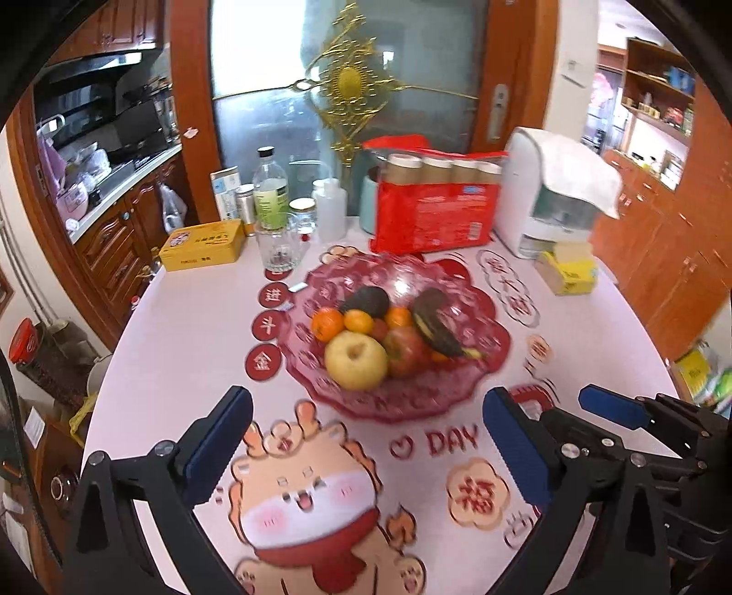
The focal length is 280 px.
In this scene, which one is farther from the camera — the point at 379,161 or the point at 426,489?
the point at 379,161

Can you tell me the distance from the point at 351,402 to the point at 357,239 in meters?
0.395

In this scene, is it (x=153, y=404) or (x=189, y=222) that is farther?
(x=189, y=222)

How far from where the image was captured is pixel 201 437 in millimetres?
73

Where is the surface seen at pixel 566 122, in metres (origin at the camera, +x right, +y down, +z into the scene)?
(0.529, -0.492, 0.466)

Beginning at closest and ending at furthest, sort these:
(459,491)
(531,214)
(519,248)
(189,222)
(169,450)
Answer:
(169,450), (459,491), (531,214), (519,248), (189,222)

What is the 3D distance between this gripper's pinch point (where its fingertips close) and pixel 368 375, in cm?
17.6

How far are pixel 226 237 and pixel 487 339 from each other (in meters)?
0.501

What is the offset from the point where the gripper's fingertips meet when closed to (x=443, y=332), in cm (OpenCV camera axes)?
(9.0, -0.9, 18.1)

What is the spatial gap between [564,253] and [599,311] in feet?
0.532

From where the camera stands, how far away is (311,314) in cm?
38.4

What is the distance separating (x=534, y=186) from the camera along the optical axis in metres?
0.445

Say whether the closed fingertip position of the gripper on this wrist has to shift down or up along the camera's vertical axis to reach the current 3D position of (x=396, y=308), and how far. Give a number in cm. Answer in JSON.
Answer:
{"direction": "up", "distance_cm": 3.8}

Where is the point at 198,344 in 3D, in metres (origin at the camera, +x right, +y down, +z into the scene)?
(-0.260, 0.054, 0.386)

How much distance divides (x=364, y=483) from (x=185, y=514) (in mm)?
272

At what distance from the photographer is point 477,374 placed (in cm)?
29.8

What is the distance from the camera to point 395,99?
0.485 metres

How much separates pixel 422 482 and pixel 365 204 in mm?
512

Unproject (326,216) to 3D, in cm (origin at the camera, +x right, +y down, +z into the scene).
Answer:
(-7.7, -19.0, 54.5)

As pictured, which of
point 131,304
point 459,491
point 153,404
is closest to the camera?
point 459,491

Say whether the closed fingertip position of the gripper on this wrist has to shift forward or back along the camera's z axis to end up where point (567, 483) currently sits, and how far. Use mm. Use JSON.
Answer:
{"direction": "back", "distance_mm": 79}

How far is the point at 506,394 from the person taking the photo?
0.098 m

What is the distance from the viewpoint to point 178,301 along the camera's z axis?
445mm

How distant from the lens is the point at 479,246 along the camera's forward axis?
59.9 cm

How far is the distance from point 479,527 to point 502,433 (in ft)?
0.840

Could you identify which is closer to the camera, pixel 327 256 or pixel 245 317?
pixel 245 317

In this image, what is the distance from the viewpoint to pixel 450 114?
0.514 m
